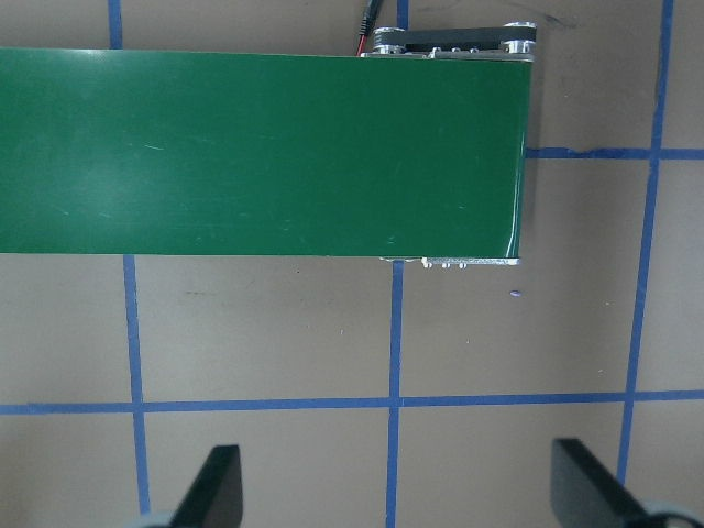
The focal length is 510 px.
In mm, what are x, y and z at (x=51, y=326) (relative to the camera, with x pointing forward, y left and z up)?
(462, 278, -57)

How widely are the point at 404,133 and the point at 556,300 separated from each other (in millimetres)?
229

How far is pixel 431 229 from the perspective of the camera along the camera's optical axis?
40.0 cm

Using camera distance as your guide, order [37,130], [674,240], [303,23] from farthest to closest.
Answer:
[674,240], [303,23], [37,130]

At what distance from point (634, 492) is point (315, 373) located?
14.14 inches

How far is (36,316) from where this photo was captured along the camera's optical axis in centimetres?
46.0

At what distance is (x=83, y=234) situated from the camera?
0.383m

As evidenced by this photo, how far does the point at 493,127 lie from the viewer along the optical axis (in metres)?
0.391

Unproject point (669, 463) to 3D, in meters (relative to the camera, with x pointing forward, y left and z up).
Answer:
(0.527, -0.325, -0.209)

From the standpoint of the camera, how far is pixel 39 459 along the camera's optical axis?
0.483 m

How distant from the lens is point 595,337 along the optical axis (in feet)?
1.630

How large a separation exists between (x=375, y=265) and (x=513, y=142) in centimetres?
16.1

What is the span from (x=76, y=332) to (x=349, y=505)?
0.311 m

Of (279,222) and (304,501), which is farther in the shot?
(304,501)

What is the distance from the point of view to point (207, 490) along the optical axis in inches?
4.68

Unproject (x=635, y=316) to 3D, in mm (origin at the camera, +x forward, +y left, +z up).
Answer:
(496, -272, -52)

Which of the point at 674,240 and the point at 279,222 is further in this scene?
the point at 674,240

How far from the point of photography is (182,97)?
373 mm

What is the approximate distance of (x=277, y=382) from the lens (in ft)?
1.590

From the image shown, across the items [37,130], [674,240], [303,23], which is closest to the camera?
[37,130]

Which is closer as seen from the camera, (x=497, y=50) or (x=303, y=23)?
(x=497, y=50)

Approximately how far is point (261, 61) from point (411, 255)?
0.184m

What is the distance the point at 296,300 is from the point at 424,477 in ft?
0.731
